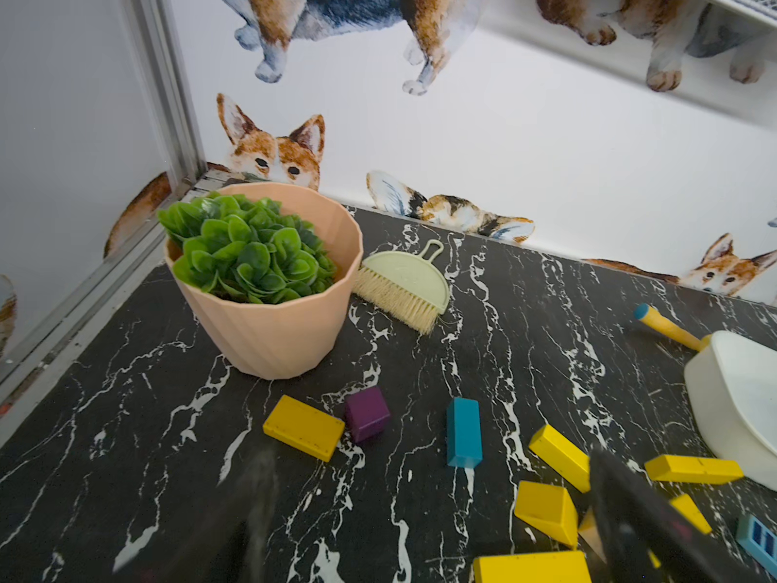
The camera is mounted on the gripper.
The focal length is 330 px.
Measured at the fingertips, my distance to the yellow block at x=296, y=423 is 22 cm.
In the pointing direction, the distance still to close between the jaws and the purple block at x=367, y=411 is 14 cm.
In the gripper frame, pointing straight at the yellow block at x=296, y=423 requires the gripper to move down.
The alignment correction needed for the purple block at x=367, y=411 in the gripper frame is 6 cm left and 13 cm down.
